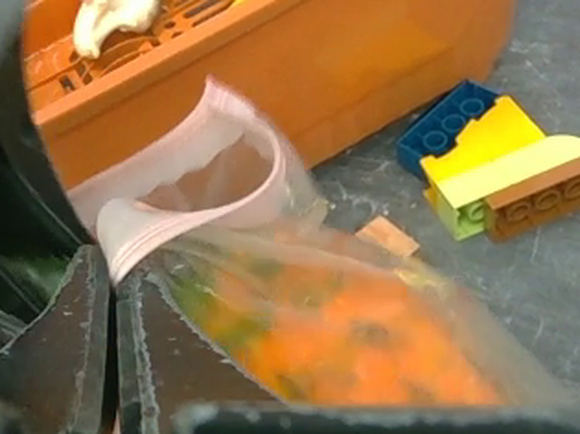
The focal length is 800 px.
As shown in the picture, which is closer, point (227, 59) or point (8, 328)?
point (8, 328)

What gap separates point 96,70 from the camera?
0.575m

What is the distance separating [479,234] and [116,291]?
36.9 centimetres

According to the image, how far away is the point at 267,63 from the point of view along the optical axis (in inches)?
15.56

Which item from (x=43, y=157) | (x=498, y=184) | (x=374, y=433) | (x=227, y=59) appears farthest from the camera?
(x=498, y=184)

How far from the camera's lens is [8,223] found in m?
0.206

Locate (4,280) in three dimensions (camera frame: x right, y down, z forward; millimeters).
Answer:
(-73, 17, 198)

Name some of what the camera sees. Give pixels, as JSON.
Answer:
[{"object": "bag", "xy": [343, 337]}]

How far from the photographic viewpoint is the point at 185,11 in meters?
0.602

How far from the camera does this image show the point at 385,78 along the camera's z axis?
1.501 feet

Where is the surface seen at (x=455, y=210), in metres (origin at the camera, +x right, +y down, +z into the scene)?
(0.084, -0.004, 0.443)

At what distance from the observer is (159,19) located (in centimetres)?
59.4

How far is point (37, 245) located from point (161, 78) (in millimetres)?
164

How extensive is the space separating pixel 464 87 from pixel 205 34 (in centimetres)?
20.5

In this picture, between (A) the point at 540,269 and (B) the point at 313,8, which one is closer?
(B) the point at 313,8

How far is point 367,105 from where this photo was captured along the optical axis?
1.534ft

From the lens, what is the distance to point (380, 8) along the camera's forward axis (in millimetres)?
410
